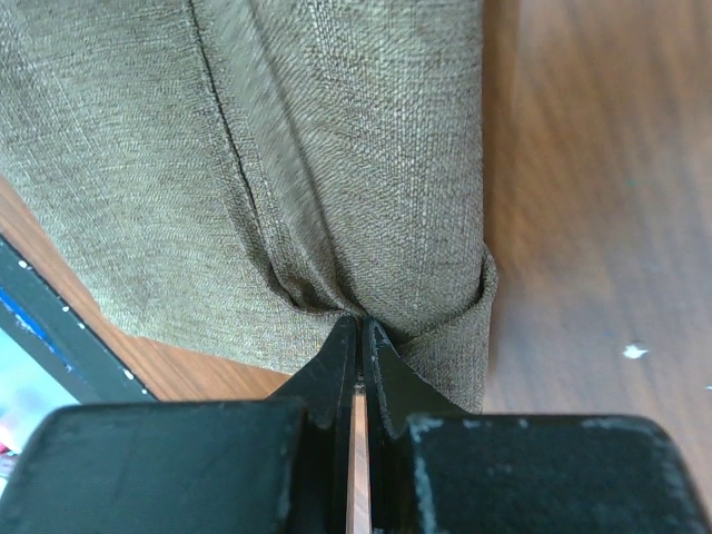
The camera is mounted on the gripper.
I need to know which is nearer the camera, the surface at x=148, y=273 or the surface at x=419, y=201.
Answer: the surface at x=419, y=201
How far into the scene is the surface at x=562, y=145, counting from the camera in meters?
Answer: about 0.095m
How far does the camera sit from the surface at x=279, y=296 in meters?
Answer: about 0.159m
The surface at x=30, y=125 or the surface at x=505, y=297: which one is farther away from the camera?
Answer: the surface at x=30, y=125
